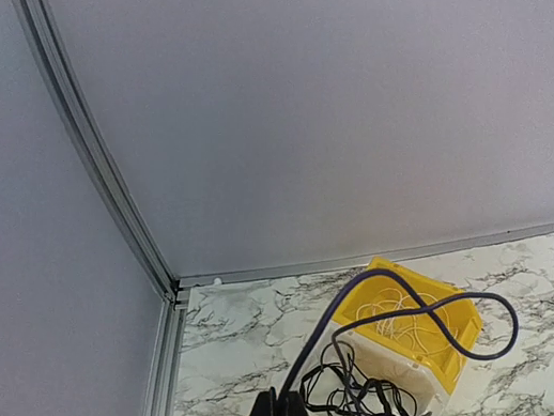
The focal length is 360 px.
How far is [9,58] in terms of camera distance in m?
0.299

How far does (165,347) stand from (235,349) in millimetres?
132

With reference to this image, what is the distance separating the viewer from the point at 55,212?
0.376 m

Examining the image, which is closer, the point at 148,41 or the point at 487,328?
the point at 148,41

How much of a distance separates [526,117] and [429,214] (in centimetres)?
22.0

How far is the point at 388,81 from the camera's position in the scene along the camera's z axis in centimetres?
40.8

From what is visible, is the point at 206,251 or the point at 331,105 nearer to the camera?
the point at 331,105

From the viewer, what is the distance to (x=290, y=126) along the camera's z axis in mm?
449

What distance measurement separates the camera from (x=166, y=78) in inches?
15.82

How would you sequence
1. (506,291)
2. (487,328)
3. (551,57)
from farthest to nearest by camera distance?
(506,291), (487,328), (551,57)

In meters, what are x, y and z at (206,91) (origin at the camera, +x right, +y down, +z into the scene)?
(-0.084, -0.141, 0.415)

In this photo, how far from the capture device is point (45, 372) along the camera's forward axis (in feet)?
0.988

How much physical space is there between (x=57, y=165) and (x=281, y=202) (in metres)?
0.316

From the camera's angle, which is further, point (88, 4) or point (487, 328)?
point (487, 328)

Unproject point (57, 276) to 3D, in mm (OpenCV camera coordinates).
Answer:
(-256, 78, 361)

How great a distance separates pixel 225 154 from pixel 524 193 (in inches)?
19.53

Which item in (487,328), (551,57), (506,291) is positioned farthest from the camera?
(506,291)

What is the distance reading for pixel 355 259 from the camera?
598 mm

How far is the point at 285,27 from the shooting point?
36.6 cm

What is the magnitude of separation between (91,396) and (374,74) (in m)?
0.526

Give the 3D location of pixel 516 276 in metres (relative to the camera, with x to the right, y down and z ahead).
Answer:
(0.393, 0.110, 0.497)

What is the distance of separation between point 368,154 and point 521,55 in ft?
0.845

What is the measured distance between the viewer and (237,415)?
421mm
